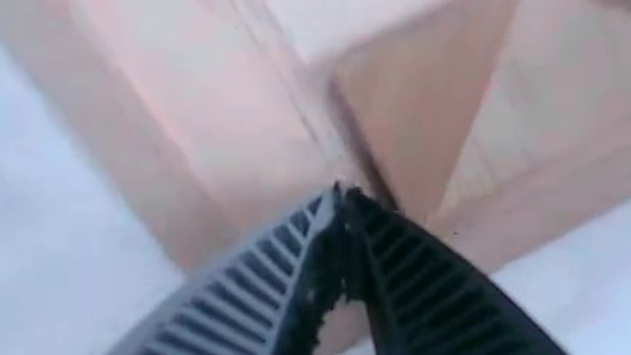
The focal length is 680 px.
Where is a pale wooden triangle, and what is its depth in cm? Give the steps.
Position in the image: (425, 98)
Edge pixels: (349, 48), (481, 100)
Apparent size = sqrt((481 - 349)**2 + (100 - 48)**2) = 142 px
True size ~ 2.5 cm
Distance from the camera = focal length * true size / apparent size = 680 * 2.5 / 142 = 12.0 cm
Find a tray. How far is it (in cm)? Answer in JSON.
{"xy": [14, 9], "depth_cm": 10.8}
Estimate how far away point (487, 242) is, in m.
0.121
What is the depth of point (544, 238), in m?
0.121
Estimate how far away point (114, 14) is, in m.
0.114
